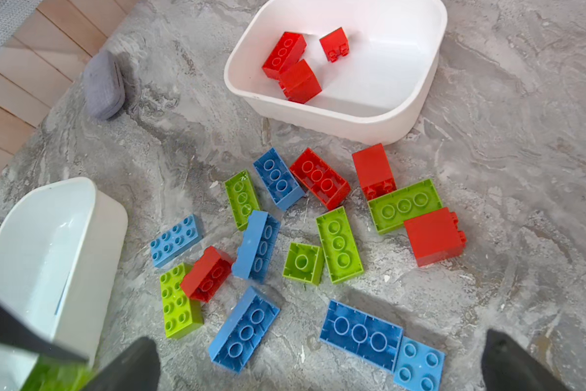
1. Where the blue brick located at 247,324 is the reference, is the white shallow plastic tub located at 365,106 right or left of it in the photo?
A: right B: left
A
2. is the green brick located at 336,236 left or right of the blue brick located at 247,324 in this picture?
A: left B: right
B
